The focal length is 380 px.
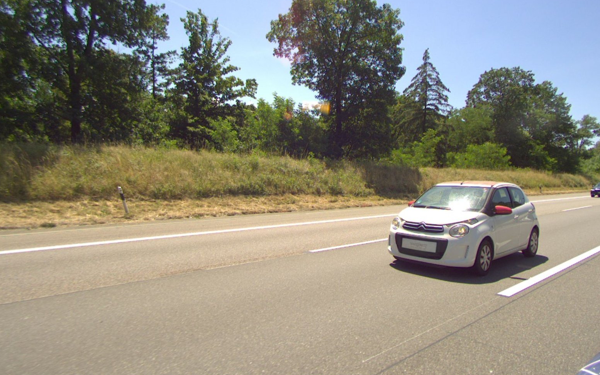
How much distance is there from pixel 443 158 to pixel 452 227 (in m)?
38.0

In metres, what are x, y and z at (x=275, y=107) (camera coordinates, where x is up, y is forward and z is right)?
(5.77, 28.52, -1.87)

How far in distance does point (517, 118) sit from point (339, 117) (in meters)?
48.6

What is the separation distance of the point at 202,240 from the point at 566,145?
303ft

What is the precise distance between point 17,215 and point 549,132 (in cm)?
8789

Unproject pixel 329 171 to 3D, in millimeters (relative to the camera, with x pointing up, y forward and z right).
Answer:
(970, 23859, 1813)

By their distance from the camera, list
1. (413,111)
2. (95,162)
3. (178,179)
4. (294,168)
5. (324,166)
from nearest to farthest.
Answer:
(95,162), (178,179), (294,168), (324,166), (413,111)

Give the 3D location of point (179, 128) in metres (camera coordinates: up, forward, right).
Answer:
(4.07, 27.22, -8.70)

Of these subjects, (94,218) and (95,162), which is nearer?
(94,218)

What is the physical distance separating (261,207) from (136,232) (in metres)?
7.01

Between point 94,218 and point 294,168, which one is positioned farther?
point 294,168

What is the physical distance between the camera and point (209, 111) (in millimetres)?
30629

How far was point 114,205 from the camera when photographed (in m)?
13.9

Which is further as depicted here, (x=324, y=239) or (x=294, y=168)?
(x=294, y=168)

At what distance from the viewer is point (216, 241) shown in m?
8.93

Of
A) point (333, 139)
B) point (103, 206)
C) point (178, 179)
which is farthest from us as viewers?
point (333, 139)

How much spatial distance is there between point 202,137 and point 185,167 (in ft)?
37.3

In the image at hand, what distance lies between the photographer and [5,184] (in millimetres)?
12248

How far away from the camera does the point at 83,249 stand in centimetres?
784

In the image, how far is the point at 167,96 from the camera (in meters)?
29.7

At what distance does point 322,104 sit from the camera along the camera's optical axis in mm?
34747

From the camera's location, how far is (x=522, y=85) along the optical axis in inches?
2353

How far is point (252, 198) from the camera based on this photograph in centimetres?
1796
